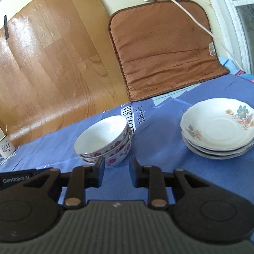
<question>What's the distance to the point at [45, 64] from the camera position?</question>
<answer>The point at [45, 64] is at a depth of 45.4 cm.</answer>
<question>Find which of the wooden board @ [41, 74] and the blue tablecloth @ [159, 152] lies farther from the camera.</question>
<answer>Between the wooden board @ [41, 74] and the blue tablecloth @ [159, 152], the one lying at greater depth is the wooden board.</answer>
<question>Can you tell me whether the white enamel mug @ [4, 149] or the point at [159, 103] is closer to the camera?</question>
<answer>Between the point at [159, 103] and the white enamel mug @ [4, 149], the nearer to the camera turns out to be the point at [159, 103].</answer>
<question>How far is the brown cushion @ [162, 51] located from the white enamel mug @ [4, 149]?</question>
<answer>In the real scene, the brown cushion @ [162, 51] and the white enamel mug @ [4, 149] are separated by 76.3 cm, point to point.</answer>
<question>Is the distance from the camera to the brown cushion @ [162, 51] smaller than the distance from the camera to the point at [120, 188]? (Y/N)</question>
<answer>N.</answer>
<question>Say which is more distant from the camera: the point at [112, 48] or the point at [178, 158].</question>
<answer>Of the point at [112, 48] and the point at [178, 158], the more distant from the viewpoint is the point at [112, 48].</answer>
